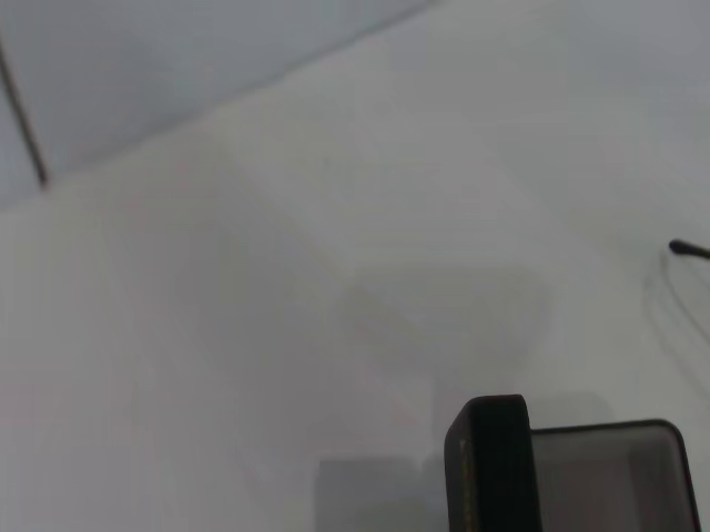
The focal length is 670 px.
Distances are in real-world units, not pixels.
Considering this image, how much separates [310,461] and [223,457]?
4.2cm

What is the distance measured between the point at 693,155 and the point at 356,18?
0.229m

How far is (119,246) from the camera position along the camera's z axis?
0.386 metres

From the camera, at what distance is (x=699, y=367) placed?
0.347 meters

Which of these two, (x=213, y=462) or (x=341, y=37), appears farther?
(x=341, y=37)

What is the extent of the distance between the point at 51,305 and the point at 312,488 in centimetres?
17.3

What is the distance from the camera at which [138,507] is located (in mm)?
313

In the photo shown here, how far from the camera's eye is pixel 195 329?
360mm

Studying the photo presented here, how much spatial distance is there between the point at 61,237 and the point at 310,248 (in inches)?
5.59

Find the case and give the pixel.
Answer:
(565,471)

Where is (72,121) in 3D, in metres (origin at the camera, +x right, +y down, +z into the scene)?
(-0.157, -0.084, 0.389)

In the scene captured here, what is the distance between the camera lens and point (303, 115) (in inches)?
16.79

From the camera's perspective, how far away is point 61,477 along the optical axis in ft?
1.051

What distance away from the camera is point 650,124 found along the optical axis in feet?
1.431

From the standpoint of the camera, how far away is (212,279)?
37.5cm

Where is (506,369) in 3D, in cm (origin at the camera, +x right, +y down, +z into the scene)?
(8.0, 5.1, 34.3)
